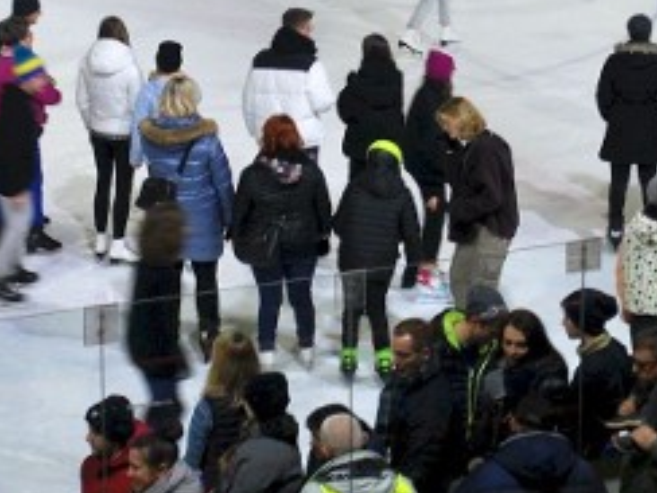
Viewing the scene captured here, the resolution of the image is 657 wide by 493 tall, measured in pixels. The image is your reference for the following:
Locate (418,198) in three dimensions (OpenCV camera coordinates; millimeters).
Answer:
(528, -284, 14491)

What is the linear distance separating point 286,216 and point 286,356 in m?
2.68

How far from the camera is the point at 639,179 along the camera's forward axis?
46.8 ft

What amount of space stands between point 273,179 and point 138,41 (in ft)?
20.5

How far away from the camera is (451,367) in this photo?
29.5ft

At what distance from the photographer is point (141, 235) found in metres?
11.0

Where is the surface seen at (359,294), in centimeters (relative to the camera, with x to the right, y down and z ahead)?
(11, 18, 916)

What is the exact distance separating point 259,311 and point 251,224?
2642 millimetres

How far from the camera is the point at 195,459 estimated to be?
866cm

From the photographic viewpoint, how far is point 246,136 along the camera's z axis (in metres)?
15.6

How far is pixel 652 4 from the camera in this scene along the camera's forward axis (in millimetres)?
18500

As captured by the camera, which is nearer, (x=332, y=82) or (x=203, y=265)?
(x=203, y=265)

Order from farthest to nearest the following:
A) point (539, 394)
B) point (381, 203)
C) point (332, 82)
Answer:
point (332, 82), point (381, 203), point (539, 394)

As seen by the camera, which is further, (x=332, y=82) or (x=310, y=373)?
(x=332, y=82)

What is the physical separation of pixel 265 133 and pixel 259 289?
2.59 meters

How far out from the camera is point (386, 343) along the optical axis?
29.7 feet

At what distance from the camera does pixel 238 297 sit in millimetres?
9092

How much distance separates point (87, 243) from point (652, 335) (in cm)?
553

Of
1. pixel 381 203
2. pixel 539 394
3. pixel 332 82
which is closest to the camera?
pixel 539 394

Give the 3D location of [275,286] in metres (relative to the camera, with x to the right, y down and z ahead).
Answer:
(-0.19, 0.15, 9.12)

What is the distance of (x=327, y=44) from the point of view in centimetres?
1756

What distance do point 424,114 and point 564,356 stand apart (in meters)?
4.10
